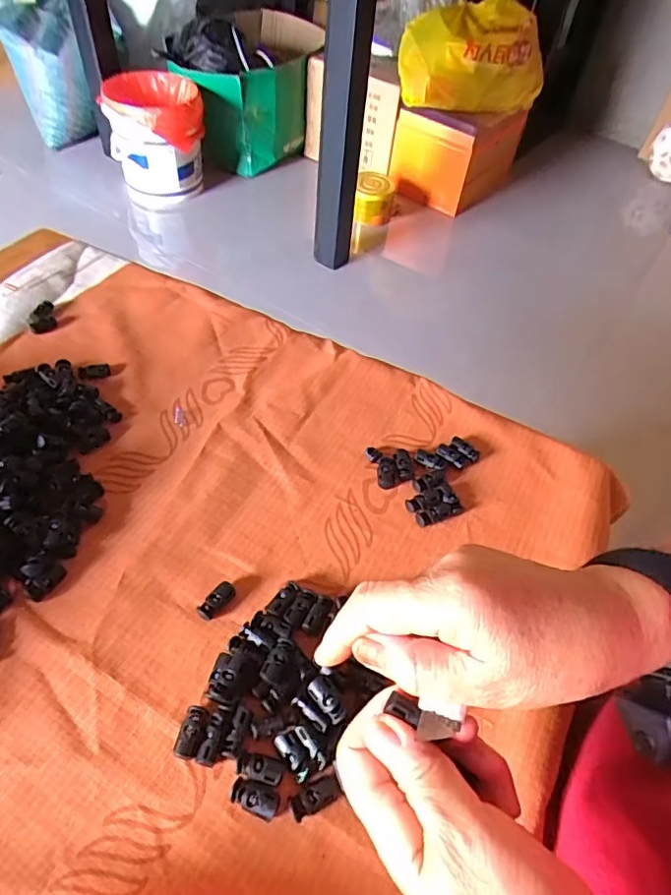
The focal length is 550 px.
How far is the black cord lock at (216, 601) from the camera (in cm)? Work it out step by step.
Edge pixels: (232, 584), (202, 618)
True size ≈ 3.1 cm
Size in pixels = √((232 - 202)² + (618 - 584)²) = 45 px
Depth = focal length · true size / size in pixels = 550 · 3.1 / 45 = 37.9 cm
